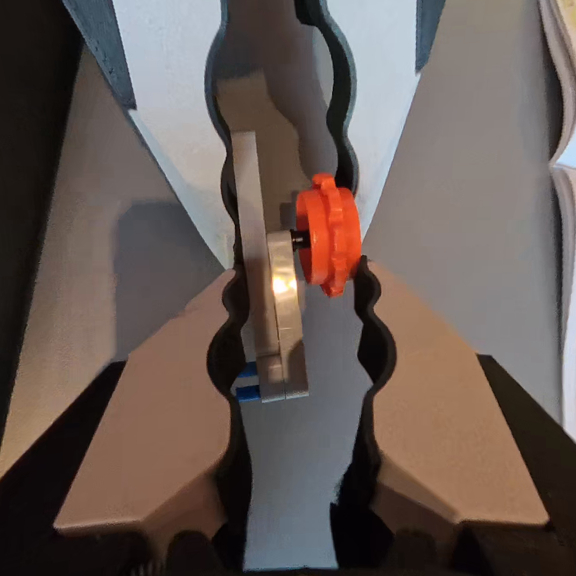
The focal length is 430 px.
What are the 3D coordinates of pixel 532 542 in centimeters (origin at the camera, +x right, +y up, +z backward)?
(3.4, -3.6, -5.7)

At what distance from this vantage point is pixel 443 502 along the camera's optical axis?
0.205 feet

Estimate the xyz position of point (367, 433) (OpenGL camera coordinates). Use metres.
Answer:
(0.015, -0.026, -0.074)

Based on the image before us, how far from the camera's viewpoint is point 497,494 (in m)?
0.063

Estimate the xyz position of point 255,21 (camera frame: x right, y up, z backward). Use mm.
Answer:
(-12, 110, -187)

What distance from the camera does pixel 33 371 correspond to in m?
0.138

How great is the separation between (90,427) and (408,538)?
0.056 metres

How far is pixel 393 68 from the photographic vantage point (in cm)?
12.1

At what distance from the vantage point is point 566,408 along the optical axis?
0.200 meters

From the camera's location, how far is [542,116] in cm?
23.4

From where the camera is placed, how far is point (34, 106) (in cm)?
13.8

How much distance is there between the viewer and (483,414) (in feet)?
0.252

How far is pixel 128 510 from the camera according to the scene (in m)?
0.064
